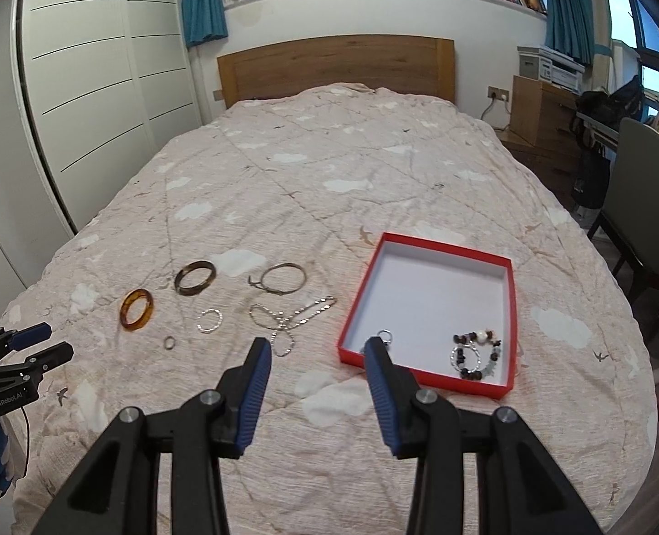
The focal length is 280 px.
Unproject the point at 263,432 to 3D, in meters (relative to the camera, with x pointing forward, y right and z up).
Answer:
(0.249, -0.067, -0.172)

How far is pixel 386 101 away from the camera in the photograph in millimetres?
1197

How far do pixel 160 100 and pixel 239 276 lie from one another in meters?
1.659

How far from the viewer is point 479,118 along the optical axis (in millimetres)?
1540

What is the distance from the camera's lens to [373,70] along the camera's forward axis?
1.417m

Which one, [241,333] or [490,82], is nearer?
[241,333]

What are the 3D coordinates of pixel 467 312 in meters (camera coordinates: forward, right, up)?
(0.345, 0.189, -0.060)

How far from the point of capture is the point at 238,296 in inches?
15.38

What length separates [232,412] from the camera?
0.228ft

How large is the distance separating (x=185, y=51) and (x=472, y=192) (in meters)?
2.142

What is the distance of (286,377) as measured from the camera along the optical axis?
0.970ft

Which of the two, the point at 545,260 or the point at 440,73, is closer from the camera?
the point at 545,260

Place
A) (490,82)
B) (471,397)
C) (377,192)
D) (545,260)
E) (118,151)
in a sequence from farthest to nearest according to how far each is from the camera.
(490,82), (118,151), (377,192), (545,260), (471,397)

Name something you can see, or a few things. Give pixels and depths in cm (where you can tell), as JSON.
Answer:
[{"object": "red box", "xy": [436, 247], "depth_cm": 39.7}, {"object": "small silver ring", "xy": [169, 342]}, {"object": "dark bangle", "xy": [194, 277]}, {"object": "thin hoop bracelet", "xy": [282, 277]}, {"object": "wooden headboard", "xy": [335, 67], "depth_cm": 143.7}, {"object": "twisted silver ring", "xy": [210, 321]}]

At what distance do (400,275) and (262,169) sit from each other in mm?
551

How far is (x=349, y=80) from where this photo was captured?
1.483 metres

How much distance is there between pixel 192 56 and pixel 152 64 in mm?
478

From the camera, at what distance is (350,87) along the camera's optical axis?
4.332 ft
